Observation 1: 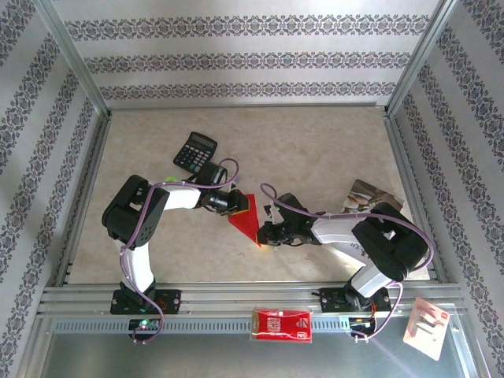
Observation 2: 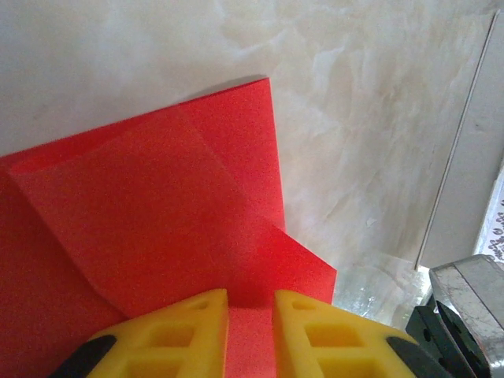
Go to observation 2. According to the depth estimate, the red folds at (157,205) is 6.9 centimetres from the camera.
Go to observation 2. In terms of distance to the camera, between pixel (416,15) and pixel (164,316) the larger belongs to pixel (416,15).
